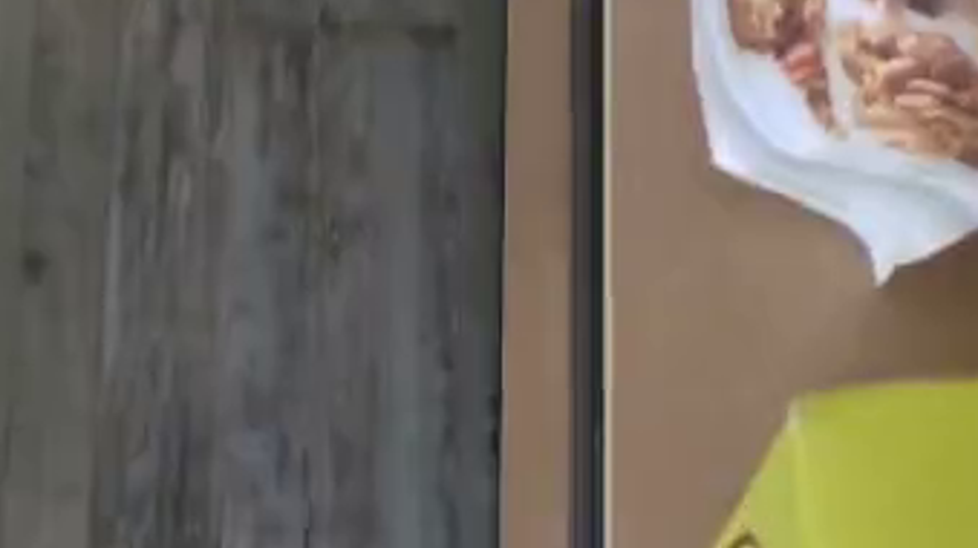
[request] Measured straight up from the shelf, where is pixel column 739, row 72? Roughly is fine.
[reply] It's 25 millimeters up.
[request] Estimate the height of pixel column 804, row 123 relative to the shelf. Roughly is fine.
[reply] Its height is 32 millimeters.
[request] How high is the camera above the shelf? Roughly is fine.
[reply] It's 275 millimeters up.
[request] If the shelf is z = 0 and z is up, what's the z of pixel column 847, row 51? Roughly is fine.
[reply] It's 54 millimeters up.
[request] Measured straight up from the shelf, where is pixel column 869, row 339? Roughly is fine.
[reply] Its height is 0 millimeters.
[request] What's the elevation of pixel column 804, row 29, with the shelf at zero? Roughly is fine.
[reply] It's 47 millimeters up.
